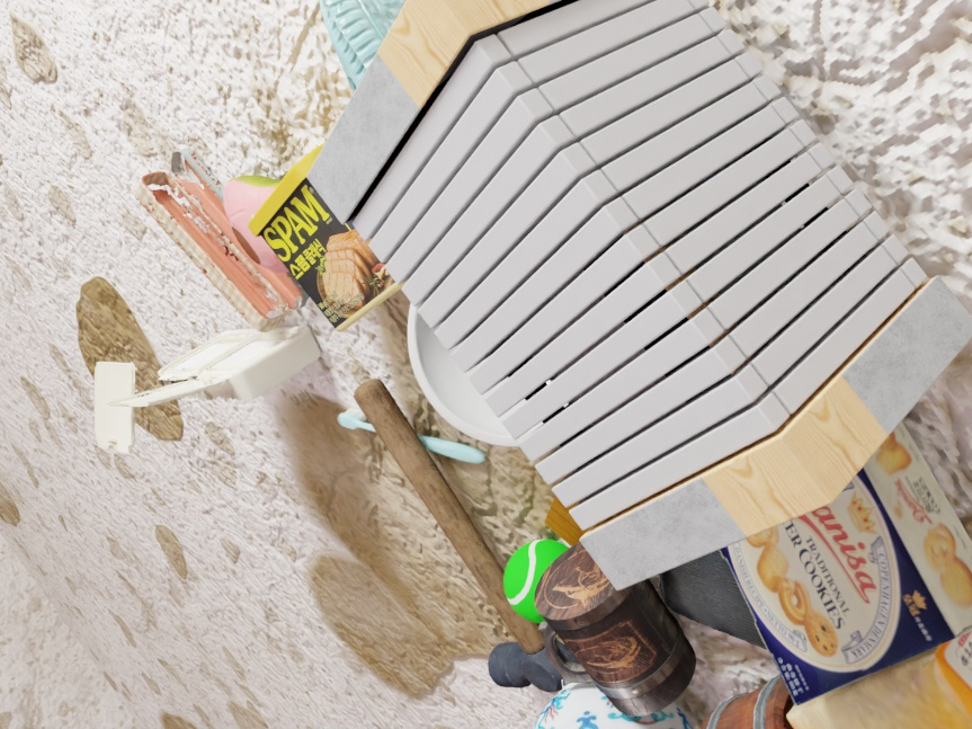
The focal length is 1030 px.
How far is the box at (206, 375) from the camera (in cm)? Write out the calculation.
Endpoints: (94, 410), (320, 357)
Physical size ~ 20.9 cm
Apparent size = sqrt((320 - 94)**2 + (410 - 357)**2) = 232 px
Depth = focal length * physical size / apparent size = 1030 * 20.9 / 232 = 92.8 cm
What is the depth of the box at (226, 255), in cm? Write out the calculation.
Endpoints: (152, 171), (282, 321)
Physical size ~ 17.7 cm
Apparent size = sqrt((282 - 152)**2 + (321 - 171)**2) = 198 px
Depth = focal length * physical size / apparent size = 1030 * 17.7 / 198 = 92.1 cm
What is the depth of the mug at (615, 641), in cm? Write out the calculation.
Endpoints: (560, 555), (675, 701)
Physical size ~ 13.7 cm
Apparent size = sqrt((675 - 560)**2 + (701 - 555)**2) = 186 px
Depth = focal length * physical size / apparent size = 1030 * 13.7 / 186 = 75.9 cm
